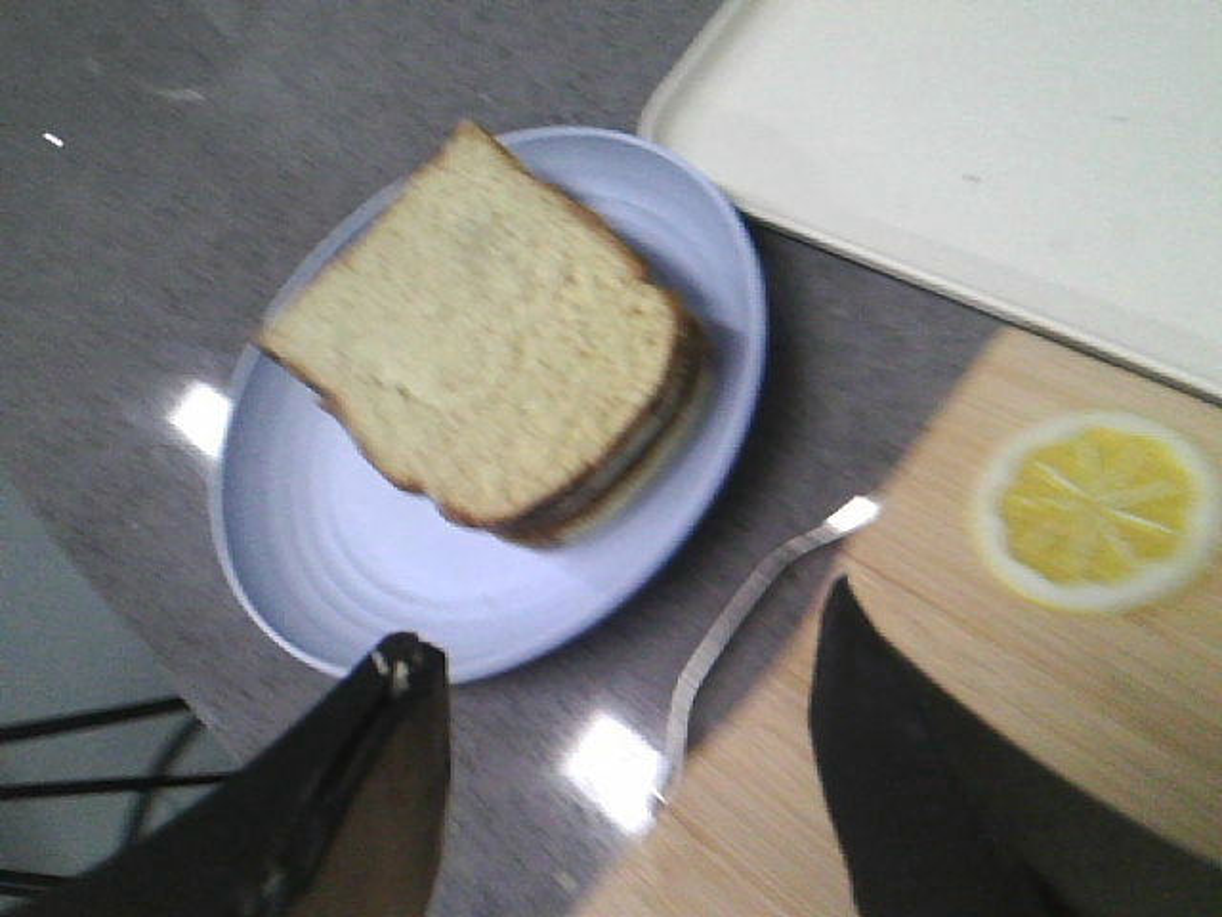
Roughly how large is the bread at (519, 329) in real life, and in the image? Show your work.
True size ≈ 10.9 cm
Edge pixels: (382, 472), (612, 233)
Size in pixels = sqrt((612 - 382)^2 + (472 - 233)^2) = 332 px
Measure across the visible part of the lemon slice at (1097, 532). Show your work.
True size ≈ 5.4 cm
Edge pixels: (1097, 411), (1097, 612)
Size in pixels = 612 - 411 = 201 px
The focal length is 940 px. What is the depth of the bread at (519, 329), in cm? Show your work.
Depth = focal length * true size / size in pixels = 940 * 10.9 / 332 = 30.9 cm
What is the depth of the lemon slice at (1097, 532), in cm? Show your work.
Depth = focal length * true size / size in pixels = 940 * 5.4 / 201 = 25.3 cm
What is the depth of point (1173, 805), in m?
0.222
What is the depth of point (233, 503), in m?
0.374
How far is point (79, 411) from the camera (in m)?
0.481
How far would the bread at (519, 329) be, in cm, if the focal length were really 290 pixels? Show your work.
Depth = focal length * true size / size in pixels = 290 * 10.9 / 332 = 9.5 cm
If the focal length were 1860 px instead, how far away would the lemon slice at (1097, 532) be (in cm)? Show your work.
Depth = focal length * true size / size in pixels = 1860 * 5.4 / 201 = 50.0 cm
